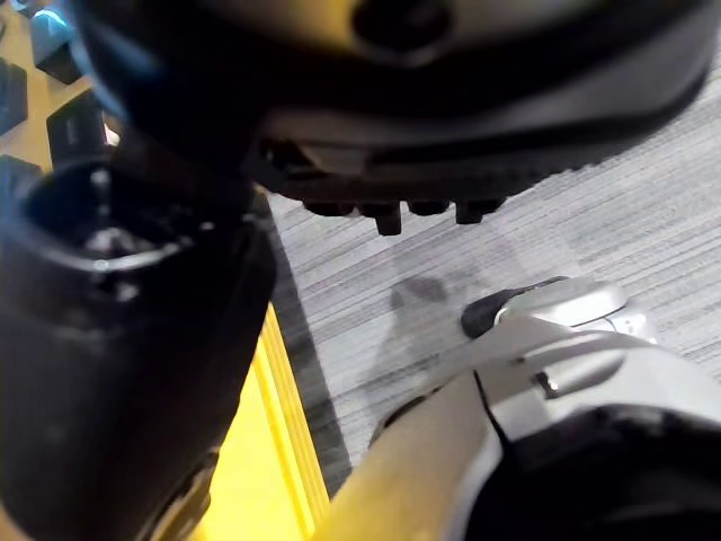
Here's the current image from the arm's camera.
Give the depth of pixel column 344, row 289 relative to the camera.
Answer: ~71.3cm
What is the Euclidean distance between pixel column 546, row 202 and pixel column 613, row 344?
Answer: ~58.8cm
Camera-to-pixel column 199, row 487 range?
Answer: ~6.1cm
